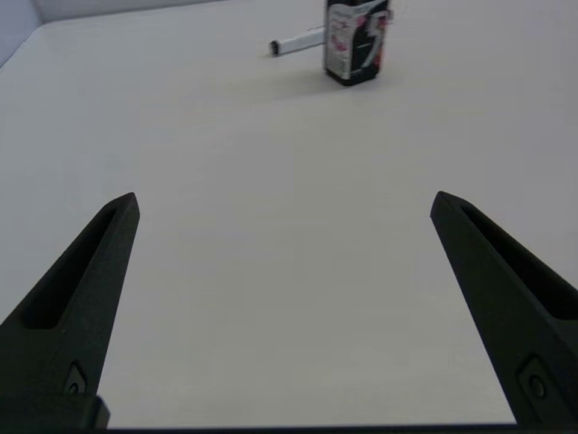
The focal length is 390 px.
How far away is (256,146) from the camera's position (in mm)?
304

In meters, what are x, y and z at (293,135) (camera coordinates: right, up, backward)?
(0.003, 0.065, -0.312)

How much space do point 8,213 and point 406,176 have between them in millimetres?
281

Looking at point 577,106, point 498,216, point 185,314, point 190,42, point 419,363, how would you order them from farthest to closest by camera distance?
point 190,42 → point 577,106 → point 498,216 → point 185,314 → point 419,363

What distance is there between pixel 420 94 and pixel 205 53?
0.240 m

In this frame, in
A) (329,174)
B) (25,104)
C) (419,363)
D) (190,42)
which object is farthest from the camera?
(190,42)

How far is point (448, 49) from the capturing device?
0.408 meters

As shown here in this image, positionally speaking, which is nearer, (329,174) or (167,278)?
(167,278)

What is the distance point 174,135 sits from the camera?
1.049 feet

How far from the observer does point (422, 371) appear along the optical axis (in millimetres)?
177

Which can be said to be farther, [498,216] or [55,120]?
[55,120]

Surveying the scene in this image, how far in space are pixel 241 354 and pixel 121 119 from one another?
0.256 meters

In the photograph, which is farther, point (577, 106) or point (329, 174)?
point (577, 106)

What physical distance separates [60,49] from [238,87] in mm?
273

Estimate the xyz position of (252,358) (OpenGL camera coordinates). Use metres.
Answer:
(-0.018, -0.067, -0.183)

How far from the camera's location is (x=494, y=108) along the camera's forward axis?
0.327m

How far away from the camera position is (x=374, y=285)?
211 mm

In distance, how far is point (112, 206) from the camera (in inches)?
4.13

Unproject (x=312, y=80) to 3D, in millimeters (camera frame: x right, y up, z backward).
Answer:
(22, 130, -375)

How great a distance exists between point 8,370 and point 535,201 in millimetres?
278

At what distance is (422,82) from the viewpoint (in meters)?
0.362

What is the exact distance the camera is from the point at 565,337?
2.83 inches
